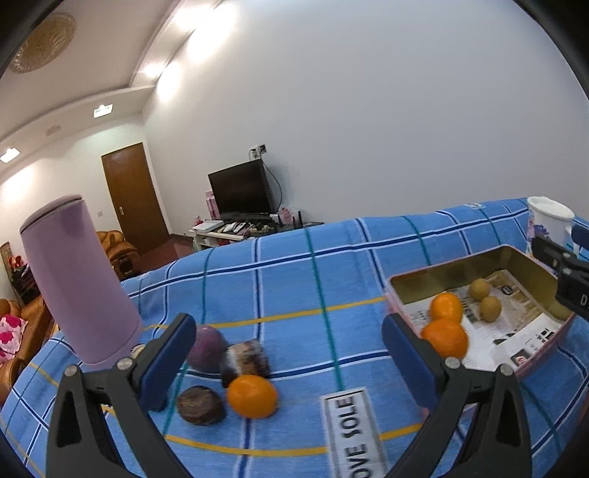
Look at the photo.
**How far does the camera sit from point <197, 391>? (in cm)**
15.3 centimeters.

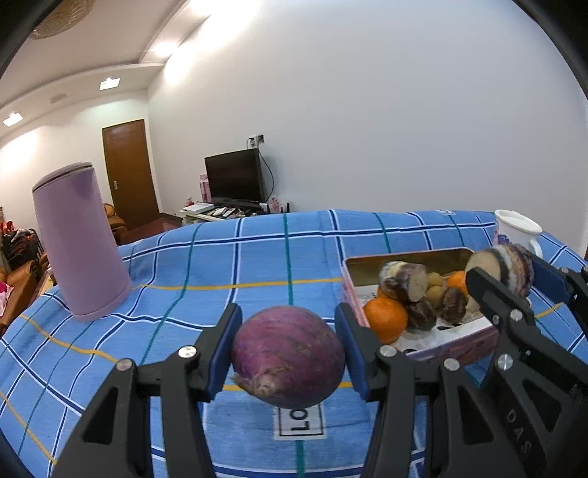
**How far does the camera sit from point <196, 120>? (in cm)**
217.6 centimeters.

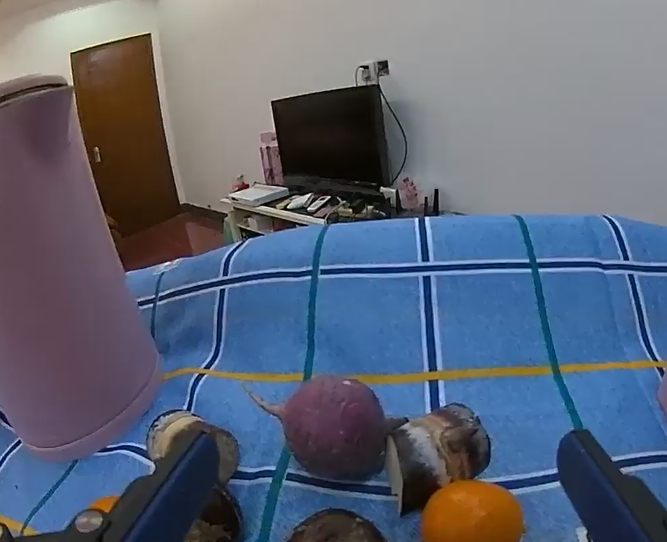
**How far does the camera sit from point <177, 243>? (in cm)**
342.5 centimeters.

